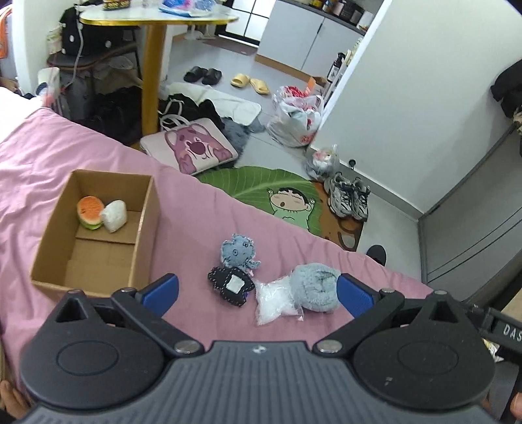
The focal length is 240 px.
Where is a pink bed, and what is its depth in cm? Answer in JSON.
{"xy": [81, 153], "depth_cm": 41.3}
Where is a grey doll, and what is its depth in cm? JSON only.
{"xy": [237, 251], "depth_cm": 36.9}
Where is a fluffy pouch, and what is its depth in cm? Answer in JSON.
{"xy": [314, 286], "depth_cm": 35.1}
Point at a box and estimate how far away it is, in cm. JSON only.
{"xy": [145, 225], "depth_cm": 30.6}
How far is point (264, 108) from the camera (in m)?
1.530
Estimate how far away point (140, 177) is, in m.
0.335
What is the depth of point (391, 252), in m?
1.170
